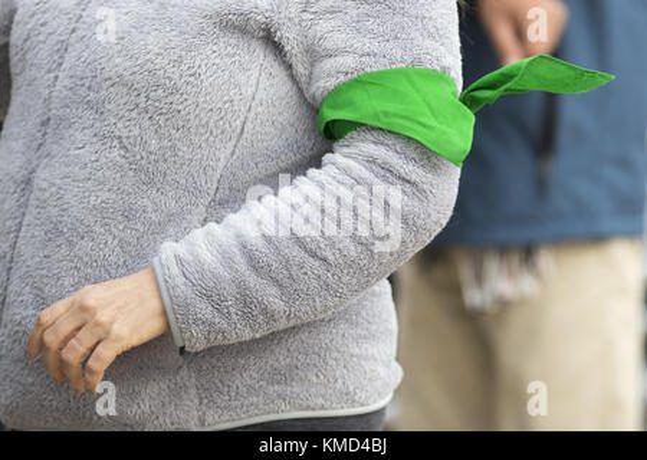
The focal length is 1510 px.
- Out of the knotted green cloth and the sleeve cuff, which has the greater longest dimension?
- Probably the knotted green cloth.
